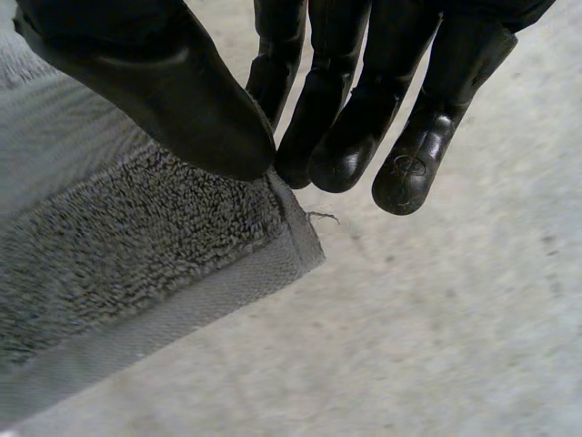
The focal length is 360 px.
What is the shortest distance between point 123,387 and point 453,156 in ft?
2.036

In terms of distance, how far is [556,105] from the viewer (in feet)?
1.969

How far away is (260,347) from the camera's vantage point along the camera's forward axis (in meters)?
0.532

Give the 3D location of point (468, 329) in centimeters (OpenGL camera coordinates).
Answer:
(28.0, -17.6, -55.0)

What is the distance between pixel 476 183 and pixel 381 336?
289mm

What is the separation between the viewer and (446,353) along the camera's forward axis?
0.544 meters

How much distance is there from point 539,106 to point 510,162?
11.4cm

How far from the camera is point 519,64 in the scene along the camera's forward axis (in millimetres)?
605

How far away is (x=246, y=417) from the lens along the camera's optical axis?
0.519 meters

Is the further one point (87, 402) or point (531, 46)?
point (531, 46)

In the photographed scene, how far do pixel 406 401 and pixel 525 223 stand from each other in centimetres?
33.9

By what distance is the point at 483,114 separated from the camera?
59.3cm

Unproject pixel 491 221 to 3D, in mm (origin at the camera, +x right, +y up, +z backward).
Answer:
(328, -10, -573)

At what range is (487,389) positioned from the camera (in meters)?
0.540

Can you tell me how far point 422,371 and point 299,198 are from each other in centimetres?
32.2

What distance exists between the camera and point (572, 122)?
598 millimetres

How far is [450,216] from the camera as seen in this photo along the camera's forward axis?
571 mm

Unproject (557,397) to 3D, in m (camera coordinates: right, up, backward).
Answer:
(0.412, -0.277, -0.542)

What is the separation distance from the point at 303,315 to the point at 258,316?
0.067m
